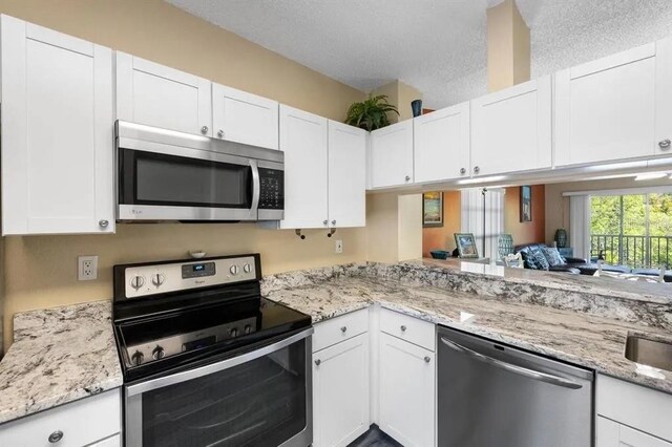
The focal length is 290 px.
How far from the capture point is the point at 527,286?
177 cm

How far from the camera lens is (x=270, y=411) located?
1.34m

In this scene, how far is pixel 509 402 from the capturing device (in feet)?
4.23

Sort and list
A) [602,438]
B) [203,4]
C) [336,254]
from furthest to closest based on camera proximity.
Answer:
[336,254]
[203,4]
[602,438]

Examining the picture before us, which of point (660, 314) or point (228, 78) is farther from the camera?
point (228, 78)

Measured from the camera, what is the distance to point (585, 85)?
1.34 meters

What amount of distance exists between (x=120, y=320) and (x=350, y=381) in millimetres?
1300

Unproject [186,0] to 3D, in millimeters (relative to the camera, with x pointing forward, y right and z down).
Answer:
(1636, -856, -1276)

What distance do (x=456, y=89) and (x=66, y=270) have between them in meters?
3.19

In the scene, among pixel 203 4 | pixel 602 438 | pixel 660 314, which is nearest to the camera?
pixel 602 438

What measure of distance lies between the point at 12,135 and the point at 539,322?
7.86 ft

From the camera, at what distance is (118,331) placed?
51.1 inches

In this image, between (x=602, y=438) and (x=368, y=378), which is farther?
(x=368, y=378)

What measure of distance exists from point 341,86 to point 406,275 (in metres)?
1.75

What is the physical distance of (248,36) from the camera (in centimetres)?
195

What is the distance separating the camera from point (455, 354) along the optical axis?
1.49m

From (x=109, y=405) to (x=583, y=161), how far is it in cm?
215

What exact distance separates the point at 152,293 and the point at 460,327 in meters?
1.61

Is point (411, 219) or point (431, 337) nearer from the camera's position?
point (431, 337)

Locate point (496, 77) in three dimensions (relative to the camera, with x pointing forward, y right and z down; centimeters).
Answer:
(180, 101, -92)

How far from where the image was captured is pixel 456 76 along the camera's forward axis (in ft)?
8.16

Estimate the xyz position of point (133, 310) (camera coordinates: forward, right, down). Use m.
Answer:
(1.44, -1.02, 0.44)

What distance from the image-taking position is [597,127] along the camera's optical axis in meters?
1.31
